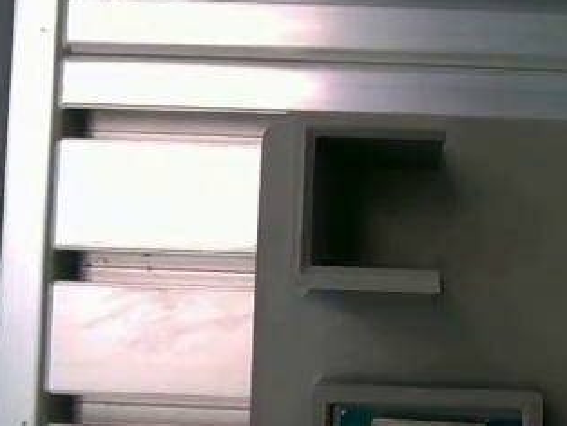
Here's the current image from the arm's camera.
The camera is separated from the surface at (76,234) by 212 millimetres.
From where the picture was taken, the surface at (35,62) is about 218 millimetres away.
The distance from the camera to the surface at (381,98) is 202 millimetres.
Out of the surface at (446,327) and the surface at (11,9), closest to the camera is the surface at (446,327).
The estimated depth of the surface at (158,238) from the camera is 208 millimetres.
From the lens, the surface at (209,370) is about 203 millimetres away.
